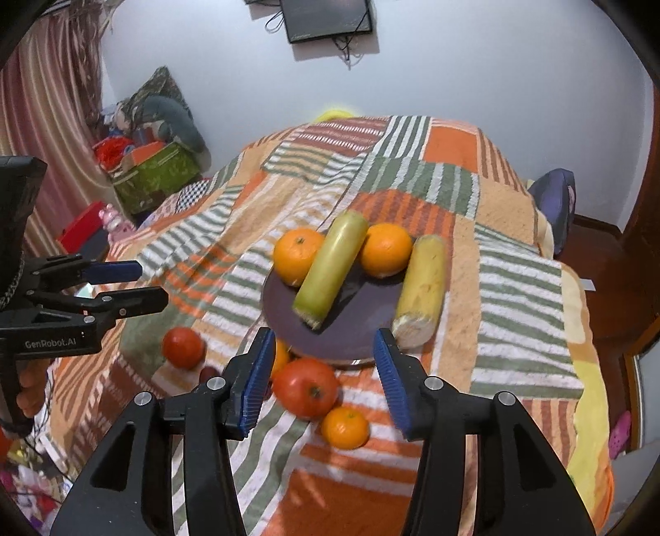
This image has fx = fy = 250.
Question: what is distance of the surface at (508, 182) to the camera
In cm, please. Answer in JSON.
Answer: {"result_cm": 36.9}

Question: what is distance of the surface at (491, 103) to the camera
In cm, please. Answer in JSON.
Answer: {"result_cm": 81.8}

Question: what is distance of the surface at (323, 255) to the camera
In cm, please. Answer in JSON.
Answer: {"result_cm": 23.8}

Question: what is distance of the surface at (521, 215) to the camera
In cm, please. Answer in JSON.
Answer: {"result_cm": 33.0}

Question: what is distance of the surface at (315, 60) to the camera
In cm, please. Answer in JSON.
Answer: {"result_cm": 91.5}

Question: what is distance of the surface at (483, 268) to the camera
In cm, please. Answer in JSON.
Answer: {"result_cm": 25.0}

